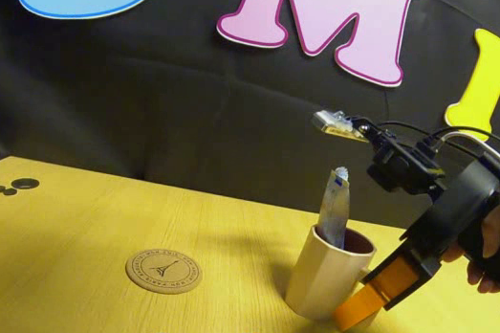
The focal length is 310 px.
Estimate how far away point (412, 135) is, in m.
0.518
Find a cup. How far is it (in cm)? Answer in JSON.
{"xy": [330, 269], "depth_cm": 29.1}
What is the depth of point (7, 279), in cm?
26.0
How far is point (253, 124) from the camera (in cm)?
54.2
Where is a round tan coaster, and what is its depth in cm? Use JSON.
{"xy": [163, 271], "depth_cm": 35.2}
